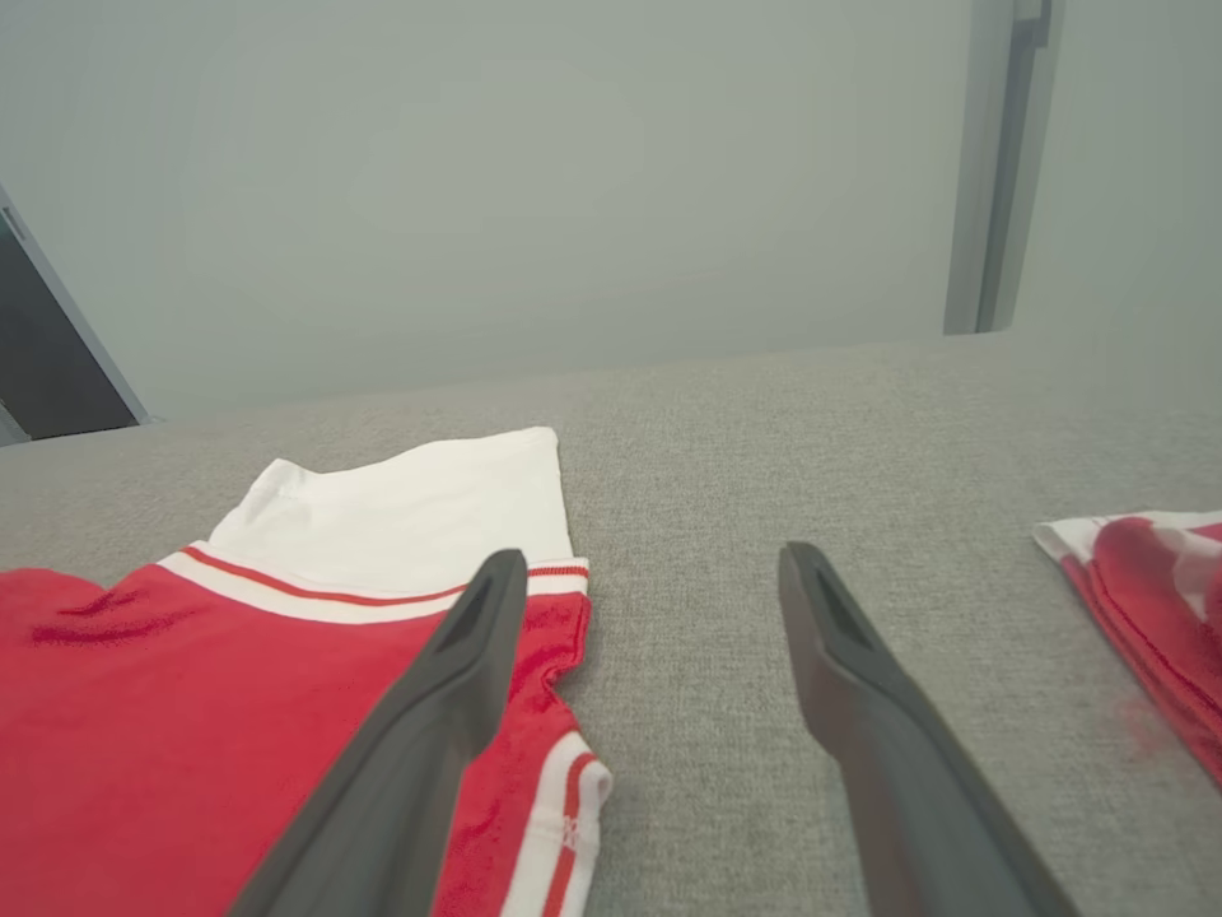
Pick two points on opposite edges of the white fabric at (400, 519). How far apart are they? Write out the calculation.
Physical size ~ 14.1 cm
Edges: (210, 544), (562, 499)
Apparent size = sqrt((562 - 210)**2 + (544 - 499)**2) = 355 px
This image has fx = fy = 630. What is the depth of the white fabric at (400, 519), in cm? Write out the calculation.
Distance = focal length * physical size / apparent size = 630 * 14.1 / 355 = 25.0 cm
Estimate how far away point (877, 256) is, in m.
0.549
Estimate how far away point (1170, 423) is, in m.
0.222
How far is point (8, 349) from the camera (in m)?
0.958
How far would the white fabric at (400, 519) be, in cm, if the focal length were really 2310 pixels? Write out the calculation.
Distance = focal length * physical size / apparent size = 2310 * 14.1 / 355 = 91.7 cm
